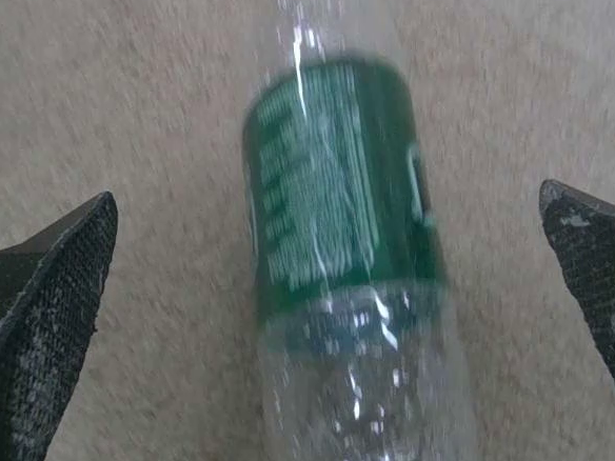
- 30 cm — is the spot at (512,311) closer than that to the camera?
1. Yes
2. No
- 1
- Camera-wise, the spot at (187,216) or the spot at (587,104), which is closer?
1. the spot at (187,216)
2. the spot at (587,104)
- 1
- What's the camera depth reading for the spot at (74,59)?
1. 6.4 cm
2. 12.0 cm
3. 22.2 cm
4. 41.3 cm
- 3
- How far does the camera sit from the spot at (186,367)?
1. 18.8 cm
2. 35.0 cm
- 1
